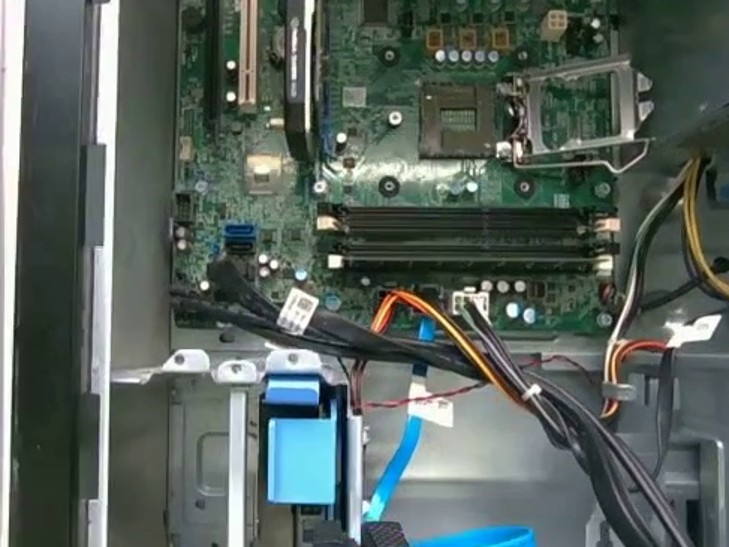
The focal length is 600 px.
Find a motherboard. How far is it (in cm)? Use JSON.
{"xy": [357, 126], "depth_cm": 33.3}
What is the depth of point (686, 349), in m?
0.256
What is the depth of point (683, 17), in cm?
27.6
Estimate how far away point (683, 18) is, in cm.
27.6
